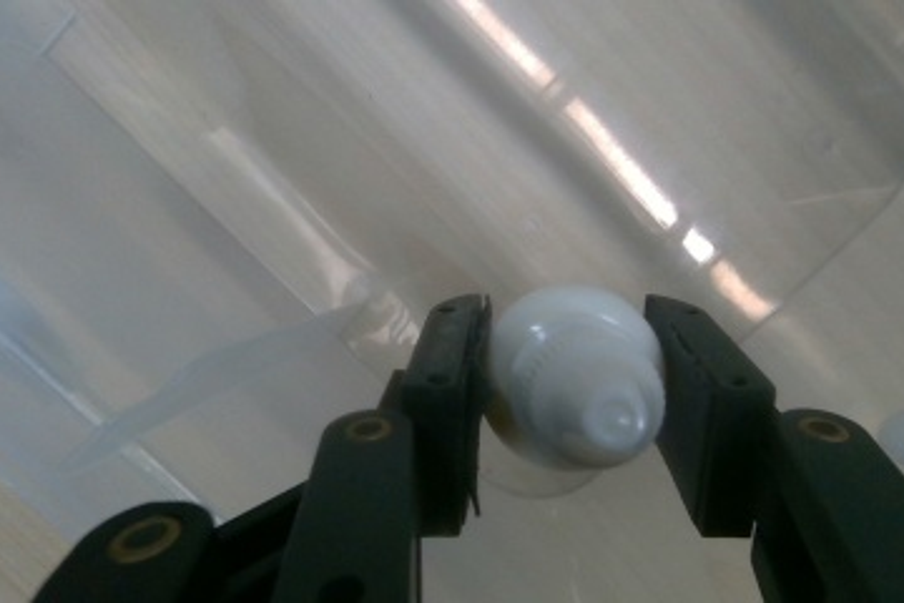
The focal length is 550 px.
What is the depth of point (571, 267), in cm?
17.3
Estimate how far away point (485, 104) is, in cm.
16.7
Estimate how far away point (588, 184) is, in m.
0.170
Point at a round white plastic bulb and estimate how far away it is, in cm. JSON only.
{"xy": [576, 375], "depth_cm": 7.7}
